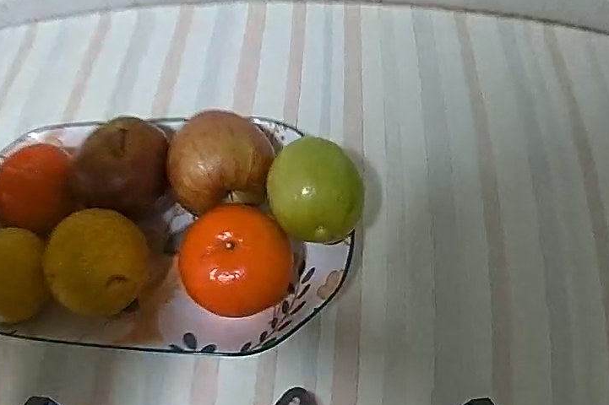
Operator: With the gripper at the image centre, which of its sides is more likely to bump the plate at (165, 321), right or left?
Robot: left
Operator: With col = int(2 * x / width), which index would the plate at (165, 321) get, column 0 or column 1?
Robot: column 0
